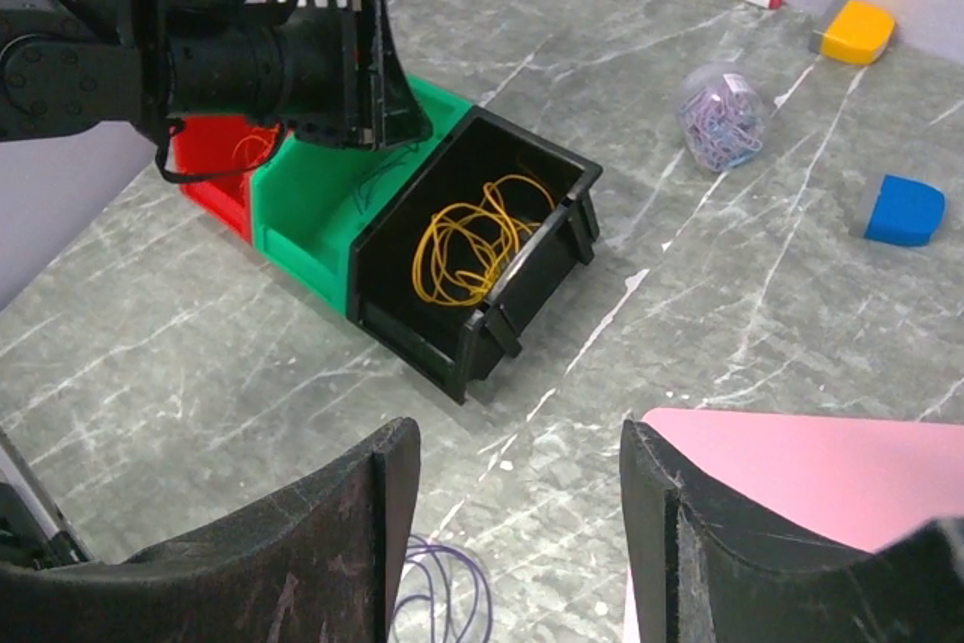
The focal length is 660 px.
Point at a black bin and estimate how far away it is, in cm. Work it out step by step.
Position in the image: (481, 338)
Edge pixels: (395, 350), (556, 145)
Size in pixels = sqrt((556 - 395)^2 + (350 - 145)^2) = 261 px
Actual size: about 18.3 cm
Distance from the camera = focal length * actual size / size in pixels = 660 * 18.3 / 261 = 46.3 cm
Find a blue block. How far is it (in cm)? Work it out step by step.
Position in the image: (901, 205)
Edge pixels: (860, 202), (940, 222)
Size in pixels = sqrt((940 - 860)^2 + (222 - 202)^2) = 82 px
Actual size: about 5.2 cm
Distance from the camera = focal length * actual size / size in pixels = 660 * 5.2 / 82 = 41.9 cm
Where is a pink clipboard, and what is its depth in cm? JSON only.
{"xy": [862, 478], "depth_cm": 39.5}
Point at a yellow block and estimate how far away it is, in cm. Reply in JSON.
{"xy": [857, 26], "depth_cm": 50.1}
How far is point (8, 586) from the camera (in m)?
0.04
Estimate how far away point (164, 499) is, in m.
0.51
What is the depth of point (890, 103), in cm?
49.3
